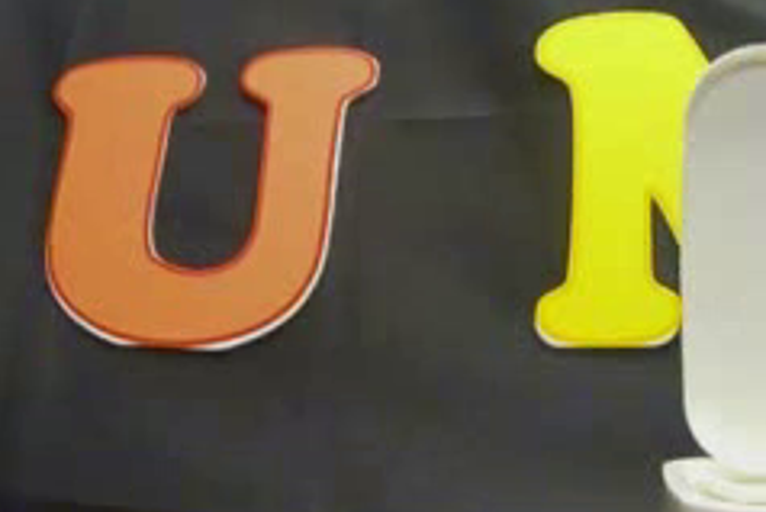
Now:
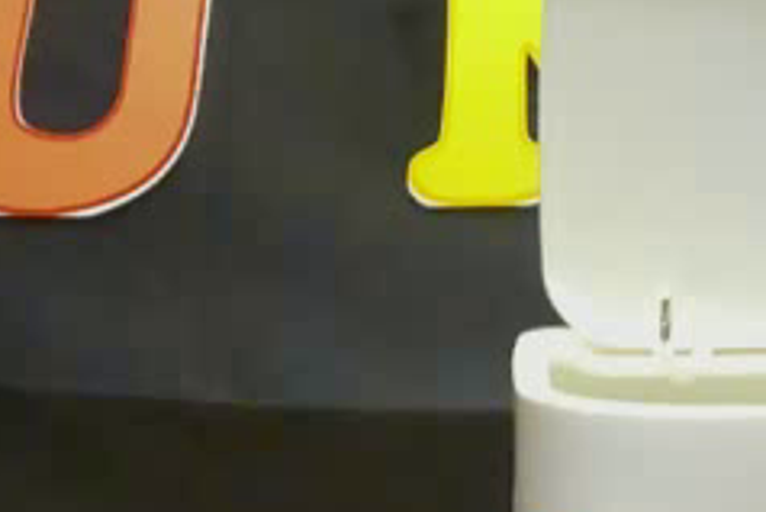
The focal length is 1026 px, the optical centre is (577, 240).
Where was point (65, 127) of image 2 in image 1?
[199, 261]
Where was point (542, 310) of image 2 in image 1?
[682, 442]
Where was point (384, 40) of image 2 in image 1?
[511, 183]
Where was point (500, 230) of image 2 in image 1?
[630, 369]
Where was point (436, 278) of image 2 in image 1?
[568, 416]
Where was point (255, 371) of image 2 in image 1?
[386, 501]
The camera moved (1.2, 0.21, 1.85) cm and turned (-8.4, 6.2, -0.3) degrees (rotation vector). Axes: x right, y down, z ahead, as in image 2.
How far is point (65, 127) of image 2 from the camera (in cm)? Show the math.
In image 1: (199, 261)
Lens distortion: too large to triangulate
Estimated depth ≈ 72.9 cm
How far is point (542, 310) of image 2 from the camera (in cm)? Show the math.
In image 1: (682, 442)
Lens distortion: too large to triangulate
Estimated depth ≈ 72.7 cm
